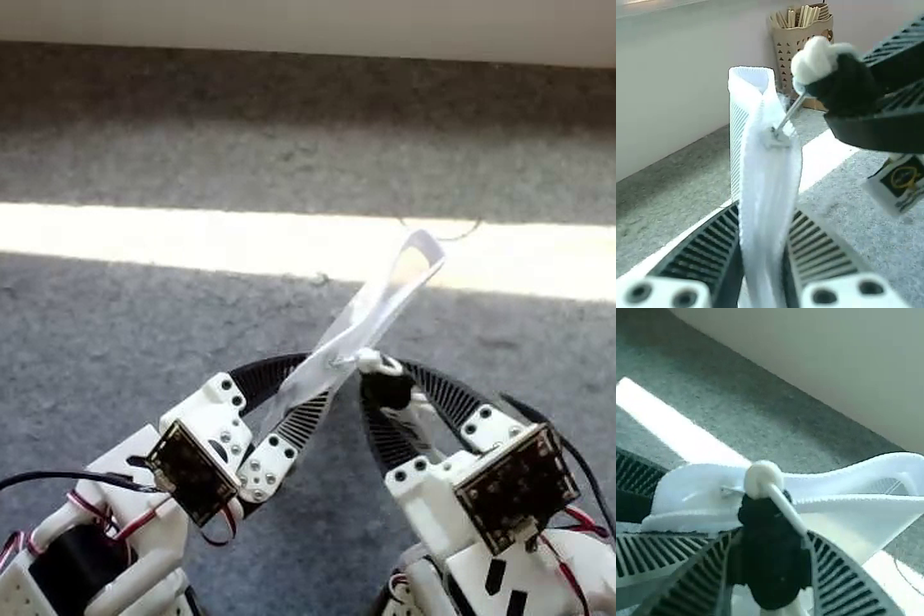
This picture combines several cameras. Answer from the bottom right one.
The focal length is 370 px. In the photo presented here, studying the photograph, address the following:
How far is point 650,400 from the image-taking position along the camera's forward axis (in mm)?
508

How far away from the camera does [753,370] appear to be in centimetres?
62.3

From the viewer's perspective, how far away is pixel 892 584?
36.4cm

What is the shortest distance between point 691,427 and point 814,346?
8.97 inches

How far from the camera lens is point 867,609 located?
0.277ft

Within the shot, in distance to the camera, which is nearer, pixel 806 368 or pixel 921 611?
pixel 921 611

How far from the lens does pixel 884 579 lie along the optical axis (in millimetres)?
368

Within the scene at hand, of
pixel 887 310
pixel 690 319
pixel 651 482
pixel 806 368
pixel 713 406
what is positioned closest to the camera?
pixel 651 482

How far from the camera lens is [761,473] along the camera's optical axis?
4.77 inches

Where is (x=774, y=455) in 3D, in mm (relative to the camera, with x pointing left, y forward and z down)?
(-6, 475, -8)

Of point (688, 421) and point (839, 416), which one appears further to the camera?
point (839, 416)

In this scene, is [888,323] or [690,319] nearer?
[888,323]

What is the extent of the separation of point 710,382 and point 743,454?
0.163 meters

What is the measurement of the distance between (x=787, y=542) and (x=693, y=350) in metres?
0.575

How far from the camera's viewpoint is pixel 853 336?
0.518 metres

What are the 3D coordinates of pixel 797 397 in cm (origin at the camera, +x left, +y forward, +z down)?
(-4.4, 59.0, -10.3)

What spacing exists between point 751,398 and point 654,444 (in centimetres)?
17.3

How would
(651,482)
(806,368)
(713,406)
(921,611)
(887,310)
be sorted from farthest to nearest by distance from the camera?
(806,368) > (713,406) > (887,310) > (921,611) > (651,482)

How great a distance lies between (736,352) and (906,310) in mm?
308

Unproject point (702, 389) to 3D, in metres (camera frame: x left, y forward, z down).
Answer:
(0.097, 0.552, -0.105)

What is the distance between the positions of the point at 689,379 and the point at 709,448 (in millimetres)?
156

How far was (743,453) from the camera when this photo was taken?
0.466m

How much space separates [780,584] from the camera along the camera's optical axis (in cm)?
11.2
